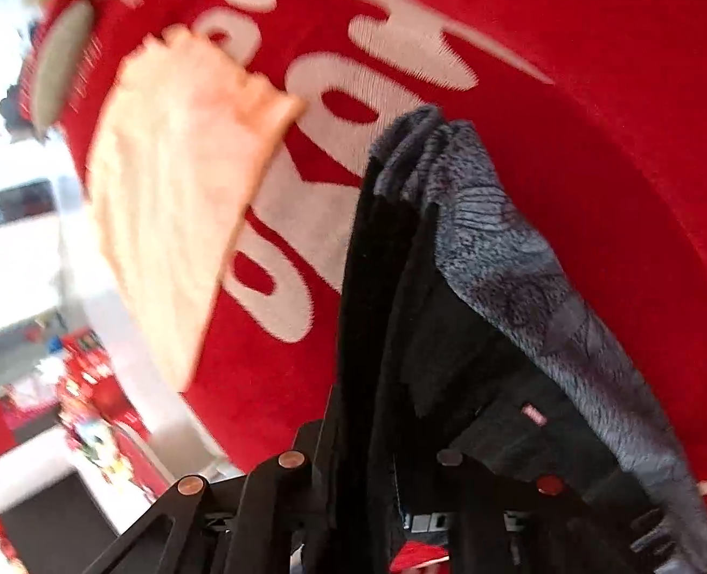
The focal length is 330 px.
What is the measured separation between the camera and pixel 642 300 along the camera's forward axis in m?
0.132

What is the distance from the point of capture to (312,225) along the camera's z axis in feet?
0.720

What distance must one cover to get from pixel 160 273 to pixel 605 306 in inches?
15.51

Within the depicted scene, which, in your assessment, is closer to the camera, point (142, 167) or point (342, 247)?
point (342, 247)

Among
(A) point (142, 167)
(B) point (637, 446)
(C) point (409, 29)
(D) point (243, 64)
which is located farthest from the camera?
(A) point (142, 167)

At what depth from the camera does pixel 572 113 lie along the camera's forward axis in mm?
132

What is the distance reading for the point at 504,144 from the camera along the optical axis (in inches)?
6.18

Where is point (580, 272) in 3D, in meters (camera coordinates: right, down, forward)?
(0.122, -0.010, 0.149)

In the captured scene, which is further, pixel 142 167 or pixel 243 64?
pixel 142 167

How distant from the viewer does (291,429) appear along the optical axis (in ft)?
0.877

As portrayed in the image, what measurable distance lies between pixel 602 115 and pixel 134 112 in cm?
46.5

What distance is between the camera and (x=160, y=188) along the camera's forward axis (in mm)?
297

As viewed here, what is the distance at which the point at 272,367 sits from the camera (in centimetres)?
26.2

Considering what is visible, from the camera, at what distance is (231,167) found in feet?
0.794

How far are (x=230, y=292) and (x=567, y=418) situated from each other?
26.4 cm

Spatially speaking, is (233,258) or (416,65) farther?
(233,258)

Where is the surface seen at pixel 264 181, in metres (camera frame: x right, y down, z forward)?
(-0.066, -0.079, 0.232)

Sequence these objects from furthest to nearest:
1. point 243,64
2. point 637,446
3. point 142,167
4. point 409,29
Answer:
point 142,167
point 243,64
point 409,29
point 637,446

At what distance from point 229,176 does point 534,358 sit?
0.819 ft

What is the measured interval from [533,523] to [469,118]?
0.615ft

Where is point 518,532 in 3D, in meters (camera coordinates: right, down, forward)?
(0.040, 0.059, 0.056)

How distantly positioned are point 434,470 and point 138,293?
414 millimetres

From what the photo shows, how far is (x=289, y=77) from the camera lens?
0.211 m
